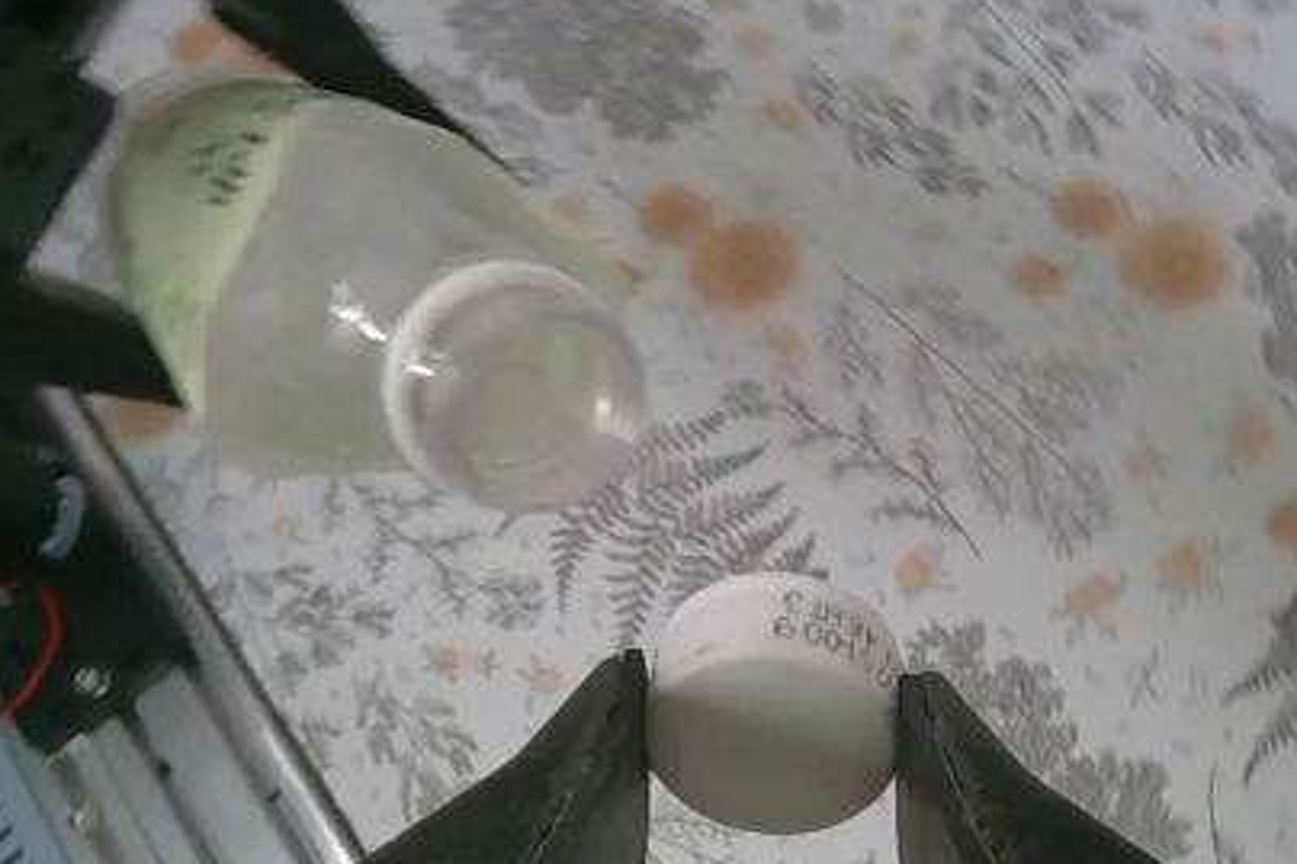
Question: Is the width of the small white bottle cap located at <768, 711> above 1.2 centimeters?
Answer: Yes.

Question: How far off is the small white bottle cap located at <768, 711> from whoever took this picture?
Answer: ~137 millimeters.

